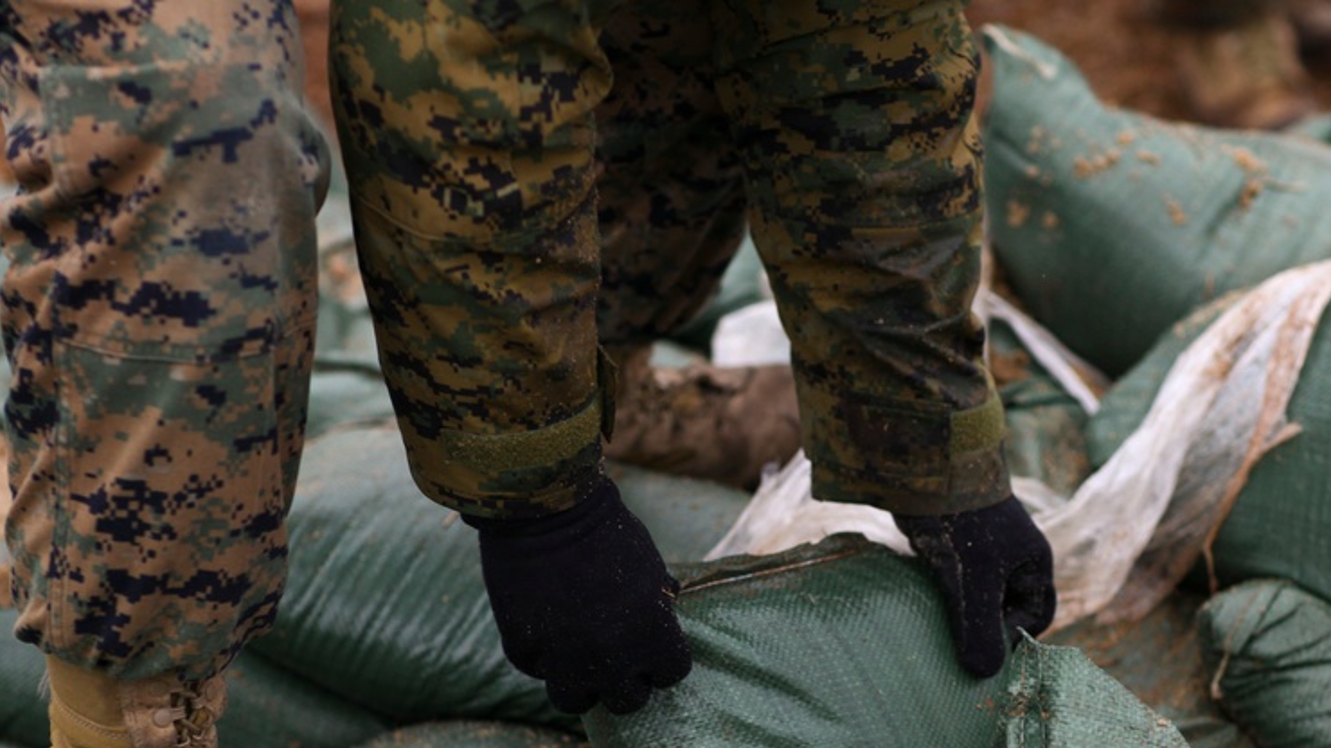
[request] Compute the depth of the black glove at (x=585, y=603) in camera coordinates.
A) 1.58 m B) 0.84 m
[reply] A
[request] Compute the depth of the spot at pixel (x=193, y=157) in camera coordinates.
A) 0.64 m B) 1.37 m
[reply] B
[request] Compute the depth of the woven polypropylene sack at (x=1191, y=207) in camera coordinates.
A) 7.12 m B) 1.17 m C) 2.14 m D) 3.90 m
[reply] C
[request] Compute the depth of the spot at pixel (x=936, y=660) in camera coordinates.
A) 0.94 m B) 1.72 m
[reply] B
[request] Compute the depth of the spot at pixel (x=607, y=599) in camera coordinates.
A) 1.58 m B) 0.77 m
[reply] A
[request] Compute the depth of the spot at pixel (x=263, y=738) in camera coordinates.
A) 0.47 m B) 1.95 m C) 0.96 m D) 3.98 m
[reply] B
